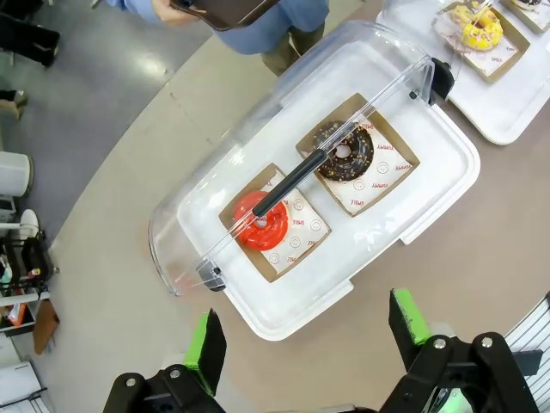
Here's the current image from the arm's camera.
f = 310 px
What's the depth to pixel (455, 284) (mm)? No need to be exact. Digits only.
420

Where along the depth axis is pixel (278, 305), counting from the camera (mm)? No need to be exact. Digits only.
501

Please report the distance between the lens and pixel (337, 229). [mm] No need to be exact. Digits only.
475

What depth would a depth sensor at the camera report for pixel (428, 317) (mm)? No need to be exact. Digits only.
432

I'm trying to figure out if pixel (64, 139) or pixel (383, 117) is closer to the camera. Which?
pixel (383, 117)

